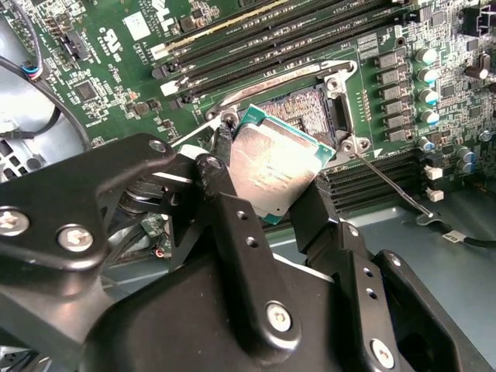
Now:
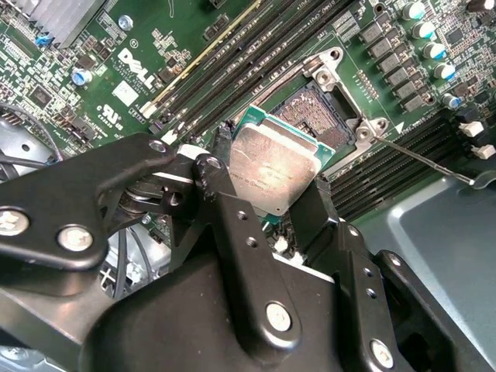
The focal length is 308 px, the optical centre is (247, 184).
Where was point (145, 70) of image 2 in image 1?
[167, 11]
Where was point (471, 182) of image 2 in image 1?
[418, 217]
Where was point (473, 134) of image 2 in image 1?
[433, 177]
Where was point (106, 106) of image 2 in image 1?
[111, 31]
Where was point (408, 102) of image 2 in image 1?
[392, 133]
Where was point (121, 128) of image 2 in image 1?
[118, 60]
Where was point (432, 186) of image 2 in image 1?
[383, 212]
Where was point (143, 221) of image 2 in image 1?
hidden
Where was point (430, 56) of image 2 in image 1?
[425, 99]
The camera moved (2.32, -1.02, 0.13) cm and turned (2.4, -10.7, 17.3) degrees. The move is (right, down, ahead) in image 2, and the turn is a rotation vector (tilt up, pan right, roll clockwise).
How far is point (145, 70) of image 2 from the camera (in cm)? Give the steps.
In image 1: (167, 11)
Lens distortion: small
Without the rotation = (167, 11) rotated by (-2.4, 10.7, -17.3) degrees = (184, 55)
Shift in x = 184 − 145 = 39 px
Pixels from centre = 184 − 247 = -63 px
Depth = (focal length × move right − pixels from centre × move ahead) ÷ shift = (308 × 2.32 − (-63) × 0.13) ÷ 39 = (714.56 − (-8.19)) ÷ 39 = 722.75 ÷ 39 = 18.5 cm
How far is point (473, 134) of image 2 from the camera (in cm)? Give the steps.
In image 1: (433, 177)
Lens distortion: small
Without the rotation = (433, 177) rotated by (-2.4, 10.7, -17.3) degrees = (510, 117)
Shift in x = 510 − 473 = 37 px
Pixels from centre = 510 − 247 = 263 px
Depth = (focal length × move right − pixels from centre × move ahead) ÷ shift = (308 × 2.32 − 263 × 0.13) ÷ 37 = (714.56 − 34.19) ÷ 37 = 680.37 ÷ 37 = 18.4 cm
